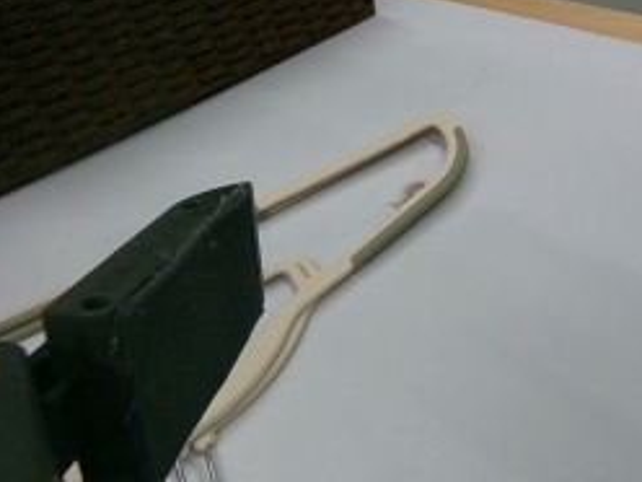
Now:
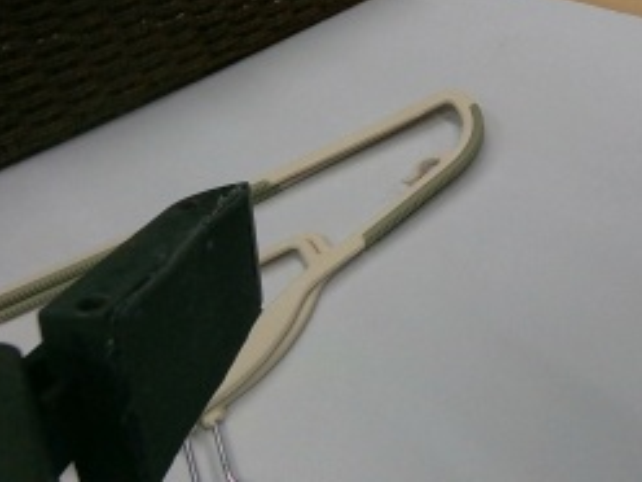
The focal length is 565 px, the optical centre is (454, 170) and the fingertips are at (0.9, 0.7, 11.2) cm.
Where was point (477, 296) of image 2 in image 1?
[464, 315]
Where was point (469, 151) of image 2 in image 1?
[454, 173]
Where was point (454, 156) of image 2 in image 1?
[439, 179]
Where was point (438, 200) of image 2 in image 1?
[425, 222]
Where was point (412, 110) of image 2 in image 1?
[399, 133]
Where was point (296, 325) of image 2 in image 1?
[286, 348]
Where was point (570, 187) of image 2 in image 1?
[553, 207]
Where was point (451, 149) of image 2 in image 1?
[436, 171]
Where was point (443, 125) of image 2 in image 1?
[429, 148]
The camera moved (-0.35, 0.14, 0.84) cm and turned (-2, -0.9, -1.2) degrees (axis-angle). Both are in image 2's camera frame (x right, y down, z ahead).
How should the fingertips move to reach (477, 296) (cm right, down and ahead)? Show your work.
Same point in image 1: (464, 315)
Lens distortion: small
With the camera's turn undone = (464, 315) rotated by (2, 0.9, 1.2) degrees = (470, 294)
Disparity in x = 470 - 477 = -7 px, too small to triangulate
Estimated depth ≈ 25.7 cm
Right of the camera = (x - centre x) · depth / focal length = (477 - 454) · 25.7 / 565 = 1.0 cm
Down from the camera = (y - centre y) · depth / focal length = (296 - 170) · 25.7 / 565 = 5.7 cm
Offset = (right, down, depth) - fingertips = (1.0, 5.7, 25.7) - (0.9, 0.7, 11.2) = (0.1, 5.0, 14.5) cm
Is that point where the fingertips would close? no
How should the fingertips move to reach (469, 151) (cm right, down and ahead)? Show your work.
Same point in image 1: (454, 173)
Lens distortion: small
With the camera's turn undone = (454, 173) rotated by (2, 0.9, 1.2) degrees = (463, 153)
Disparity in x = 463 - 469 = -6 px, too small to triangulate
Estimated depth ≈ 32.9 cm
Right of the camera = (x - centre x) · depth / focal length = (469 - 454) · 32.9 / 565 = 0.9 cm
Down from the camera = (y - centre y) · depth / focal length = (151 - 170) · 32.9 / 565 = -1.1 cm
Offset = (right, down, depth) - fingertips = (0.9, -1.1, 32.9) - (0.9, 0.7, 11.2) = (0.0, -1.8, 21.7) cm
Is that point where the fingertips would close? no
